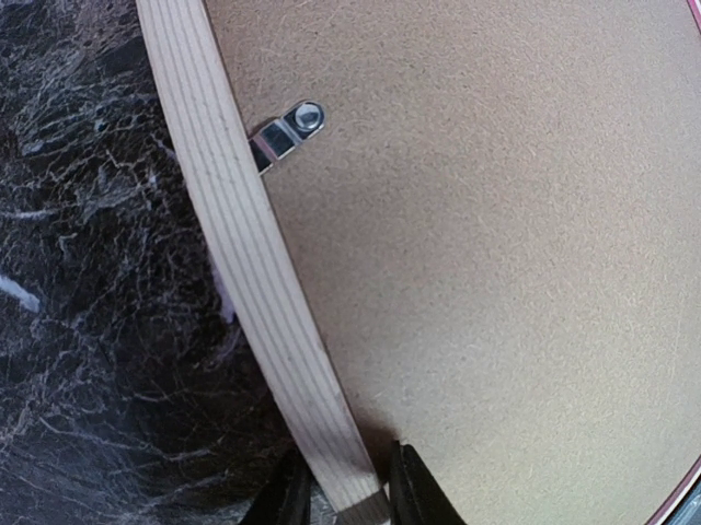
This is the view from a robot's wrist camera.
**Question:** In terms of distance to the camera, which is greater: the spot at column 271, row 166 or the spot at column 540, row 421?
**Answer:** the spot at column 540, row 421

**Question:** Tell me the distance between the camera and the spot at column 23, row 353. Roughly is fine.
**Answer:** 75 millimeters

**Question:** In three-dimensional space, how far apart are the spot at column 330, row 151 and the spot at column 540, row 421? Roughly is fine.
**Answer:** 111 millimeters

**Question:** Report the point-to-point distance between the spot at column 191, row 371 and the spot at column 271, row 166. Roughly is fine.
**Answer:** 55 millimeters

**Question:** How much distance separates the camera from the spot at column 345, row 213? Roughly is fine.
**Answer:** 90 millimeters

